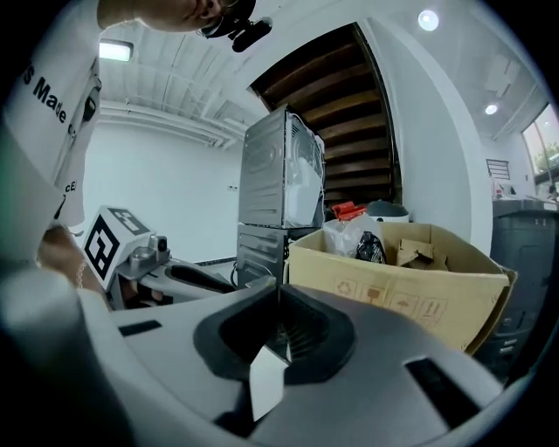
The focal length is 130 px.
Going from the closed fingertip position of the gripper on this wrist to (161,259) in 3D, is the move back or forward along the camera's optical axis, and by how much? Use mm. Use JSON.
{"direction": "forward", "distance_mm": 36}

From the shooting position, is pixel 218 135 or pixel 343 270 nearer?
pixel 343 270

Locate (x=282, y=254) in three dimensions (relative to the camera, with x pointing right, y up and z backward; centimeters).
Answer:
(1.4, -19.7, -75.6)

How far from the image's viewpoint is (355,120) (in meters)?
1.209

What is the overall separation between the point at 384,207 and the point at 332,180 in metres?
1.349

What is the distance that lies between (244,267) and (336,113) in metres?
1.853

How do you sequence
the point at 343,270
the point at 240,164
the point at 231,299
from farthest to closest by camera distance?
the point at 240,164 > the point at 343,270 > the point at 231,299

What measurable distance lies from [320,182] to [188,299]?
1.057m

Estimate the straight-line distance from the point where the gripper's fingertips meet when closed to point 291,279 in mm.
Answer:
301

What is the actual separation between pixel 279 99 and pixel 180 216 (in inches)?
90.50

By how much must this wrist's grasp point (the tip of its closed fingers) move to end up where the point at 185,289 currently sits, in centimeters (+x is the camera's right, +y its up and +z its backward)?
(-9.1, -1.8, -0.4)

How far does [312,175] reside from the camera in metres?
0.895

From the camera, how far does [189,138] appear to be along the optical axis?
1.863 metres

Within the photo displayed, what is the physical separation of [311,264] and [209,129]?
2.485m

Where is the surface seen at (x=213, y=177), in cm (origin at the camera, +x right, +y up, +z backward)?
(-126.5, 82.2, -229.8)

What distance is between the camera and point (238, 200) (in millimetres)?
2713

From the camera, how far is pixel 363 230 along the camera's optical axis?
1.453 feet

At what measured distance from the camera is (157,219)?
5.369 ft

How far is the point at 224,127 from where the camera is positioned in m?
1.749

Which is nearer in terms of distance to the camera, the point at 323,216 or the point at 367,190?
the point at 323,216

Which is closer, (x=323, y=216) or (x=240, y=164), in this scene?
(x=323, y=216)

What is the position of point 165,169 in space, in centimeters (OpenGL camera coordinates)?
(-185.7, 82.8, -166.9)

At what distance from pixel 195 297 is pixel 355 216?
0.527 m

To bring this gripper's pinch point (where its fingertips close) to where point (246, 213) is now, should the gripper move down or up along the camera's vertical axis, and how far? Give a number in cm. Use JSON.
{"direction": "up", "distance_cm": 11.0}

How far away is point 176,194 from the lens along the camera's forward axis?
1.844 m

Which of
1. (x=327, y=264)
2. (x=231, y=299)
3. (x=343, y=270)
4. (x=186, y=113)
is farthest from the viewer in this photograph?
(x=186, y=113)

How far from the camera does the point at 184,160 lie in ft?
6.160
